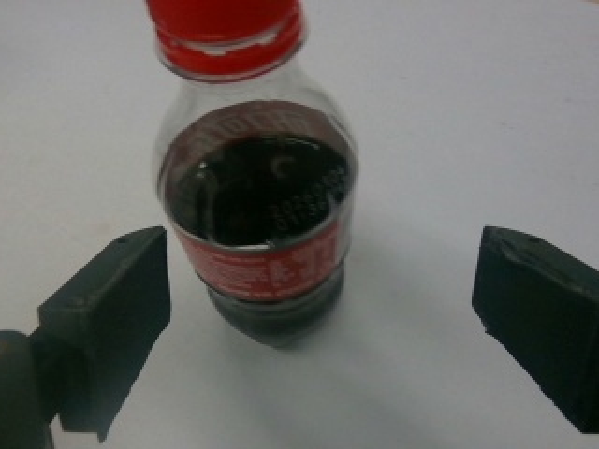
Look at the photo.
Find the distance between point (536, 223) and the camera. 22.0 cm
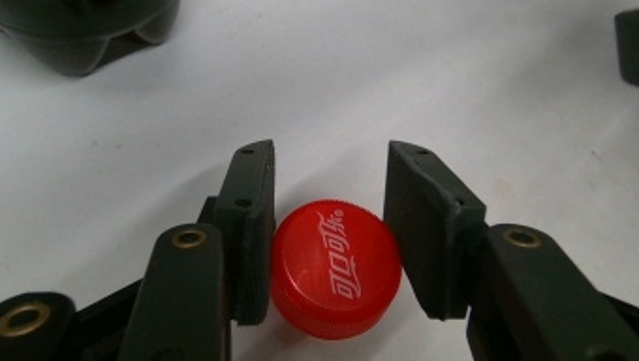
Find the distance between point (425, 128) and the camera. 14.1 cm
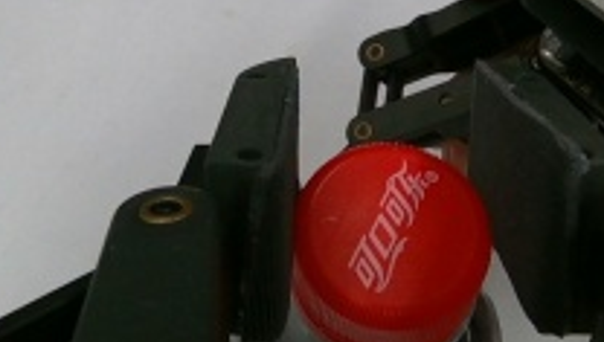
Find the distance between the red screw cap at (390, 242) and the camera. 9.4 cm
